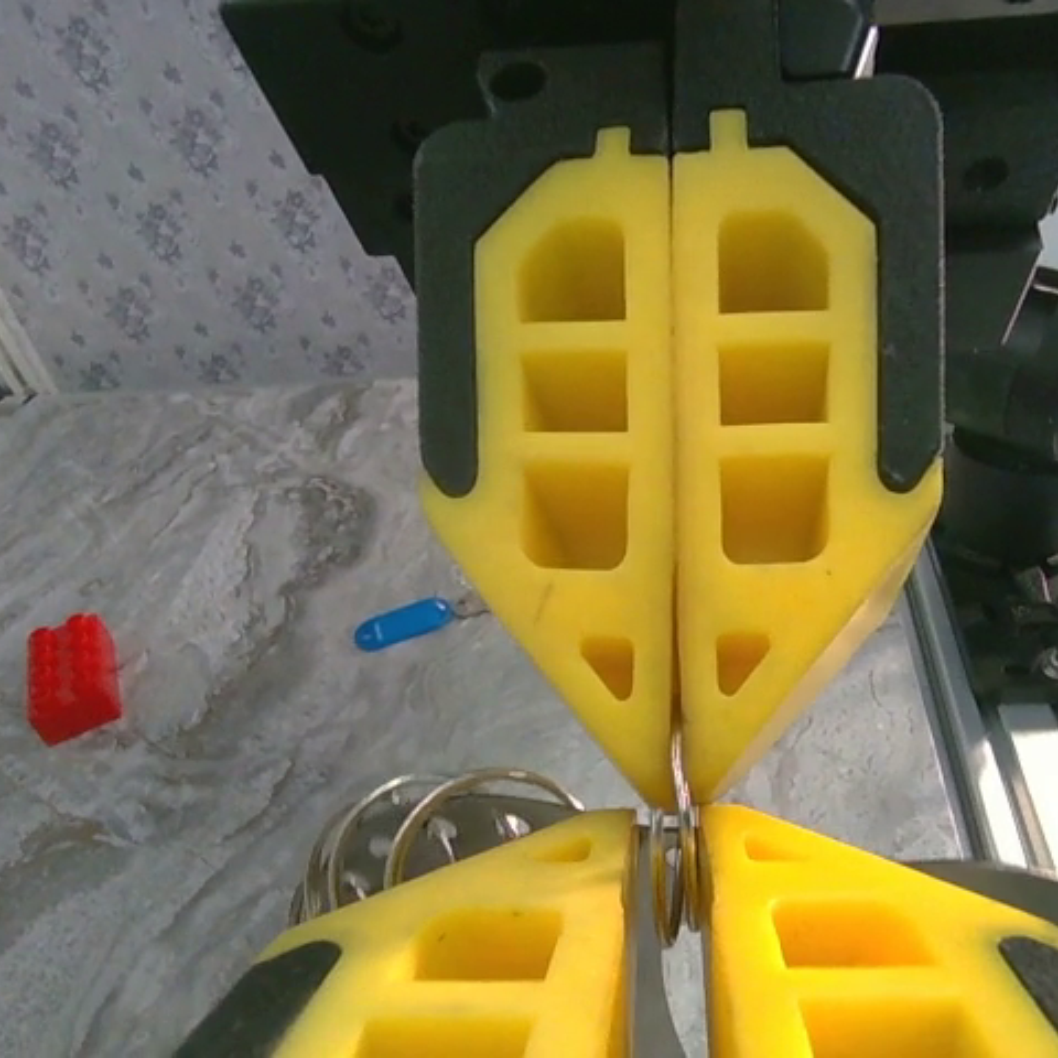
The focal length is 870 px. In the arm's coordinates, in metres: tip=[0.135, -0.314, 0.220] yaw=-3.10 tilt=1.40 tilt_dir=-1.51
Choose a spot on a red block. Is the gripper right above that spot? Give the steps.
Red block: pixel (73, 684)
Spot straight below the gripper: (662, 855)
Gap right in the image ≈ -0.287 m
Gap up in the image ≈ 0.217 m
Image right, in the arm's axes = (cos(yaw), sin(yaw)) = (cos(-3.10), sin(-3.10)) = (-0.999, -0.042)
Image up, in the arm's axes = (-sin(yaw), cos(yaw)) = (0.042, -0.999)
Move = gap right × image right + gap up × image up = -0.287 × (-0.999, -0.042) + 0.217 × (0.042, -0.999) = (0.296, -0.205) m
Goal = tip + move = (0.135, -0.314) + (0.296, -0.205) = (0.431, -0.519) m
Length of the move = √(0.296² + (-0.205)²) = 0.360 m
Lined up (within 0.02 m)? 0.360 ≥ 0.02, so no
